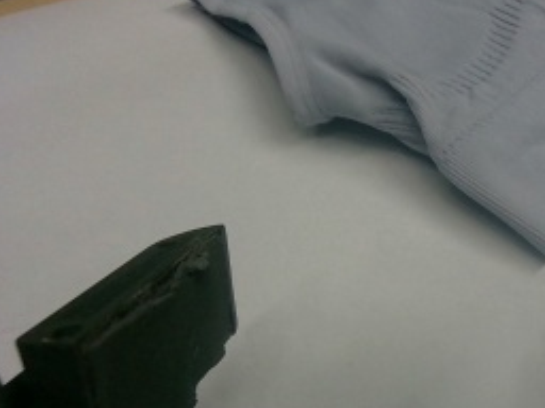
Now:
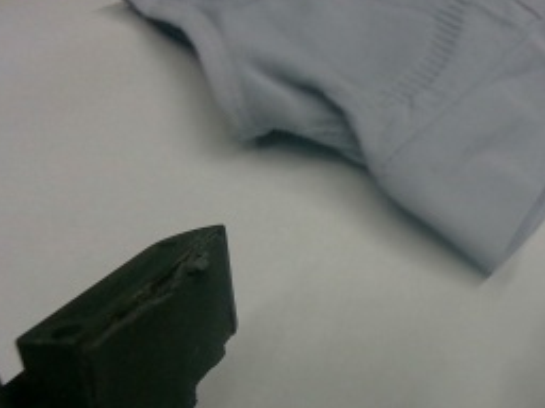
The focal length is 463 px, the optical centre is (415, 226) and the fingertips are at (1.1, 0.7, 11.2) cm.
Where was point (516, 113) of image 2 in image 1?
out of view
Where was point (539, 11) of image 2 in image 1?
out of view
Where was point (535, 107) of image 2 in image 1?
out of view
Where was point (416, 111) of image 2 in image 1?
[475, 101]
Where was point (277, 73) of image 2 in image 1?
[342, 63]
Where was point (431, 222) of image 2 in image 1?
[491, 206]
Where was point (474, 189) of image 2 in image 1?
[533, 177]
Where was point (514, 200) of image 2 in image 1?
out of view
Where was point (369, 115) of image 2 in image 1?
[431, 104]
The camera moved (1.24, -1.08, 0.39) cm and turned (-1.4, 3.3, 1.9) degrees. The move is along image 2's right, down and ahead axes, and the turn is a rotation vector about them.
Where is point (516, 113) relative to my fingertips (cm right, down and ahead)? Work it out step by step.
Same point in image 1: out of view, so can't triangulate
Depth by eye ≈ 21.7 cm
Right of the camera = (x − centre x) × depth ÷ focal length = (516 − 415) × 21.7 ÷ 463 = 4.7 cm
Down from the camera = (y − centre y) × depth ÷ focal length = (113 − 226) × 21.7 ÷ 463 = -5.3 cm
From the fingertips = (right, down, depth) − fingertips = (4.7, -5.3, 21.7) − (1.1, 0.7, 11.2) = (3.6, -6.0, 10.5) cm
Would closing now pinch that exact spot? no
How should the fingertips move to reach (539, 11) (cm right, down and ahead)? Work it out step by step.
Same point in image 1: out of view, so can't triangulate
Depth by eye ≈ 25.1 cm
Right of the camera ≈ 6.8 cm
Down from the camera ≈ -11.8 cm
From the fingertips = (right, down, depth) − fingertips = (6.8, -11.8, 25.1) − (1.1, 0.7, 11.2) = (5.7, -12.5, 13.9) cm
Would closing now pinch that exact spot? no
